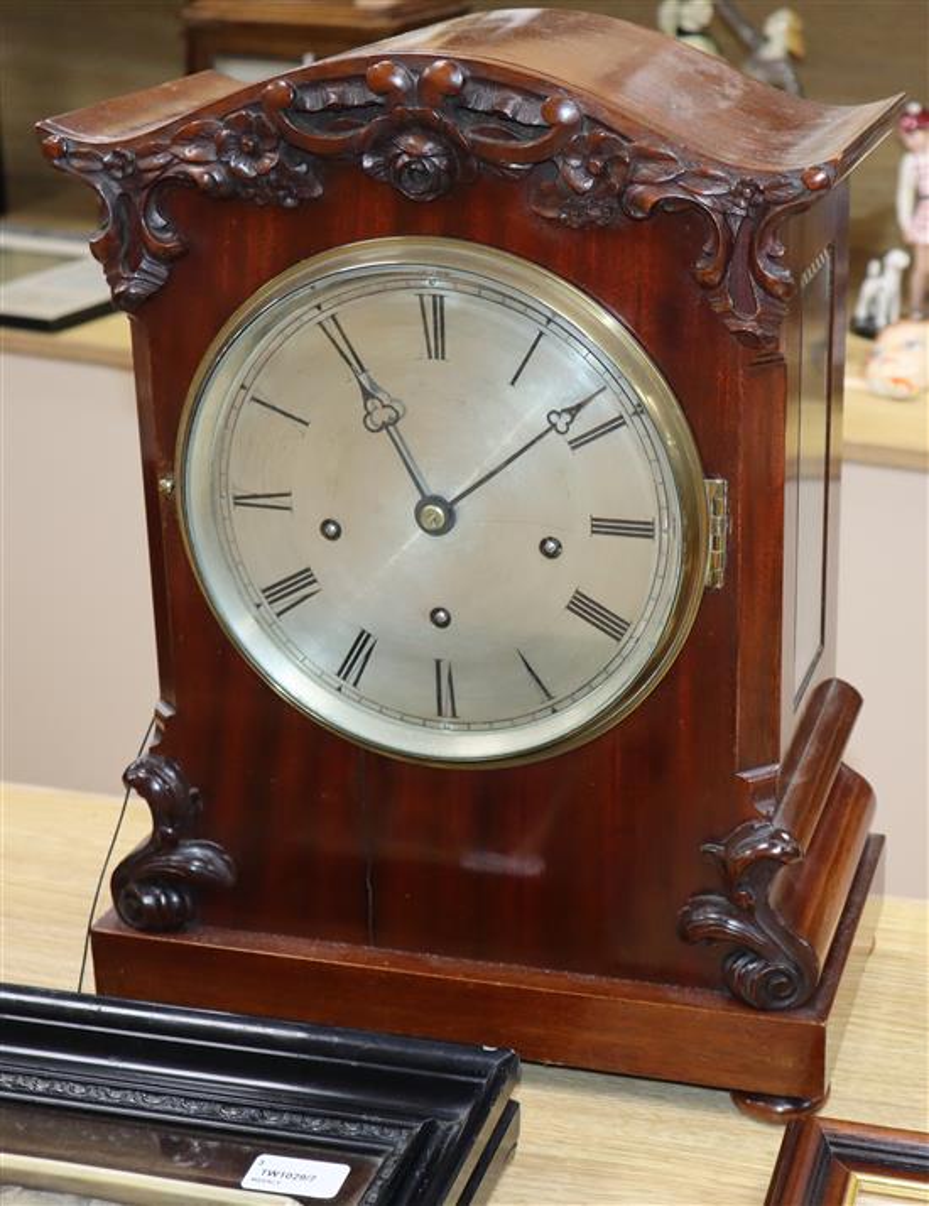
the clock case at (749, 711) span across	0.31 m
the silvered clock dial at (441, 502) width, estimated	0.25 m
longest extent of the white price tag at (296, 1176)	0.04 m
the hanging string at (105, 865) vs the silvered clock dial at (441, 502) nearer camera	The silvered clock dial
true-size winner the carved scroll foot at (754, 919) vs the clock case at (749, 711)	The clock case
